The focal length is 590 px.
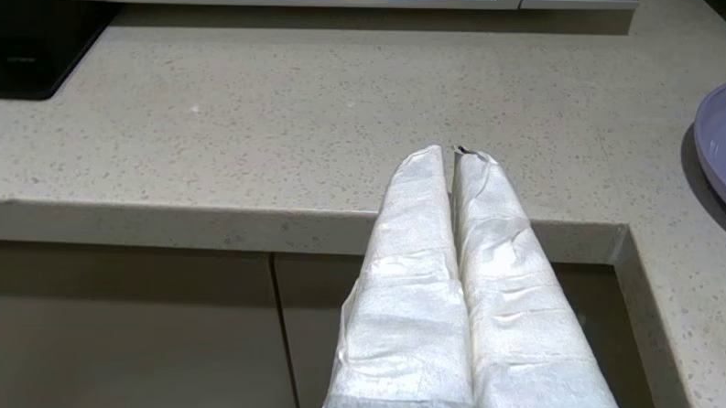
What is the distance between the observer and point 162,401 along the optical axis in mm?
534

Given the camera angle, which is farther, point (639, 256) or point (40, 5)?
point (40, 5)

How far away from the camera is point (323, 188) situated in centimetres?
35.9

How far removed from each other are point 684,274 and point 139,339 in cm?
38.2

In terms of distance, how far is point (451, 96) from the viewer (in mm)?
426

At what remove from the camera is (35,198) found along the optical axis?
35.4 cm

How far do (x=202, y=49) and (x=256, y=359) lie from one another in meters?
0.25

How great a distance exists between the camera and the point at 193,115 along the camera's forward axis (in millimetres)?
410

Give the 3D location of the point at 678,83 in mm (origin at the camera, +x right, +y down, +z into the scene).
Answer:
(242, -92, 436)

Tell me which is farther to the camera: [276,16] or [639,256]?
[276,16]

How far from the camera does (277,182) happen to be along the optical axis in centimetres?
36.4

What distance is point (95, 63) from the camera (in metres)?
0.46

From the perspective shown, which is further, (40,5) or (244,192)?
(40,5)

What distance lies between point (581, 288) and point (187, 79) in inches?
12.43

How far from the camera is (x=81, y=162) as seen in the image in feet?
1.24

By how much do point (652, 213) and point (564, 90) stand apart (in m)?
0.13

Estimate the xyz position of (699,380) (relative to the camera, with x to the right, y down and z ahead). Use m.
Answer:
(0.160, 0.084, 0.270)

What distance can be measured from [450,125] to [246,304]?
18.7 centimetres

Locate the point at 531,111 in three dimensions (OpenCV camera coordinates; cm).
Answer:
(12.0, -6.6, 41.3)

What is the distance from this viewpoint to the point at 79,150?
0.39 meters

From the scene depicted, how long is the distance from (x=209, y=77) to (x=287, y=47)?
7.0cm
